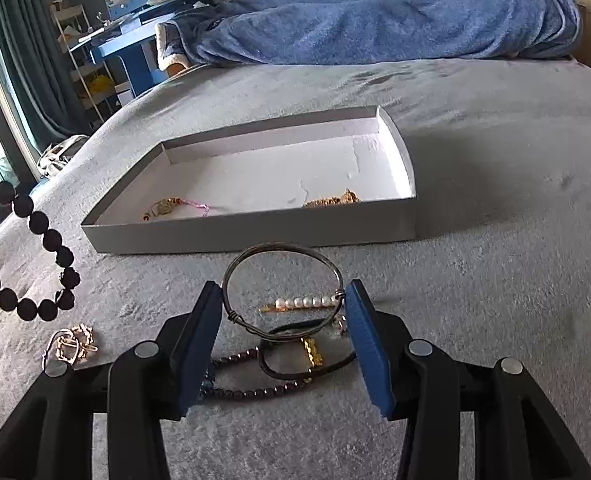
**Question:** Which is at a greater distance from the camera, the spot at pixel column 396, row 378 or the spot at pixel column 193, row 116? Reply in plain English.
**Answer:** The spot at pixel column 193, row 116.

**Question:** At what distance from the camera does the spot at pixel column 189, row 200 appear? Reply in plain English.
**Answer:** Close to 318 mm.

**Question:** Estimate the camera's range to the spot at pixel column 418, row 369. Reply in plain English.
**Answer:** It's roughly 72 mm from the lens.

**Question:** Along the camera's viewing axis, how much farther is the spot at pixel column 196, row 32 than the spot at pixel column 330, row 194? Reply in plain English.
**Answer:** The gap is 606 mm.

**Question:** How far away does the spot at pixel column 325, row 283 sit from the point where this was shot? Reply in plain English.
**Answer:** The camera is 205 mm from the spot at pixel column 325, row 283.

**Question:** Find the real distance, not the image one, between the spot at pixel column 196, row 32 and the spot at pixel column 325, row 283. Reply in plain English.
**Answer:** I'd say 1063 mm.

**Question:** So how far is the spot at pixel column 193, row 116 from the spot at pixel column 418, row 369? Reply in plain English.
**Answer:** Roughly 608 mm.

